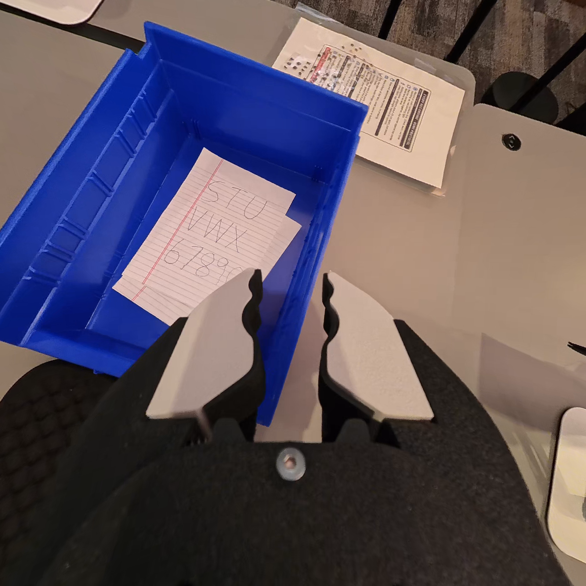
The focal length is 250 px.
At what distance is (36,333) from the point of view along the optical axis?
0.660 ft

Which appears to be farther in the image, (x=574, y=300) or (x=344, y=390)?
(x=574, y=300)

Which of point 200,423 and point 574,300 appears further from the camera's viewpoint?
point 574,300

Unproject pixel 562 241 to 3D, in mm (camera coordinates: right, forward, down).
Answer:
(417, 380, -80)

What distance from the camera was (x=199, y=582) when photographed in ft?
0.117

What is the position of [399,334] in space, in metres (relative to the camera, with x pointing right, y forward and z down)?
(0.037, 0.086, 0.014)

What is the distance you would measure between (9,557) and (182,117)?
434 millimetres

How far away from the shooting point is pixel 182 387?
67 mm

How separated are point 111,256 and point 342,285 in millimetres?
255

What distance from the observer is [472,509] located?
0.142ft

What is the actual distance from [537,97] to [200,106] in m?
1.942

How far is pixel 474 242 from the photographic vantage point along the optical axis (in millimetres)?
362

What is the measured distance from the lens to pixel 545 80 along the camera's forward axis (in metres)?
1.177

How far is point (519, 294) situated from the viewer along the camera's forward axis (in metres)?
0.352

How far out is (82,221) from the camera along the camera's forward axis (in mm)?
213

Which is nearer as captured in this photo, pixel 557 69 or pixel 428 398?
pixel 428 398

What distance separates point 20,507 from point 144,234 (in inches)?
10.16
